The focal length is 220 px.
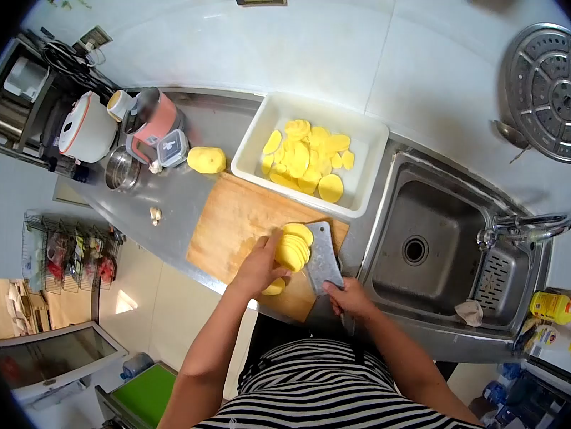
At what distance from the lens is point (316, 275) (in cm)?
47.8

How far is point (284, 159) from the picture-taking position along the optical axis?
54.3 cm

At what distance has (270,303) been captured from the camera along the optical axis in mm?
502

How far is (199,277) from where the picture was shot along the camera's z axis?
550mm

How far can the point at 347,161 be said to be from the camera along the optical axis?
52.0 cm

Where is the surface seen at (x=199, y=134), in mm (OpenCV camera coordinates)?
(-294, -267, 669)

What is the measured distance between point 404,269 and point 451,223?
0.25 m

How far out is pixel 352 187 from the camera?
1.711 ft

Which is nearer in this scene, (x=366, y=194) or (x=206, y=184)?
(x=366, y=194)

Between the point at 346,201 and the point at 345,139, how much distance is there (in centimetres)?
16.6

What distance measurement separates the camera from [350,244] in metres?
0.51

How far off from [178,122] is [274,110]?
32.7 cm

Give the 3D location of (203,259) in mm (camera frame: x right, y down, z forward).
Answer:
(-214, 116, 538)

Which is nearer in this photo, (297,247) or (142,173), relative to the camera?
(297,247)

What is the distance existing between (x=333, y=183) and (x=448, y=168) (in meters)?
0.33

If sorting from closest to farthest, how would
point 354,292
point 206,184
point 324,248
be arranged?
1. point 354,292
2. point 324,248
3. point 206,184

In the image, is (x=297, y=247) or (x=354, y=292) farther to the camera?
(x=297, y=247)

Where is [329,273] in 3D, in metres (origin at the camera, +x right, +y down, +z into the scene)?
(0.097, 0.130, 0.464)

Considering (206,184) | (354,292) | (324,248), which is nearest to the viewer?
(354,292)

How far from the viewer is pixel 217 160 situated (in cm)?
52.6

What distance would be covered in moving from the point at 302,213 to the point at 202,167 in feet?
0.90

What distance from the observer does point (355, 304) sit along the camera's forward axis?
39.8 centimetres

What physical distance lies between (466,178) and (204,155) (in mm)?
720
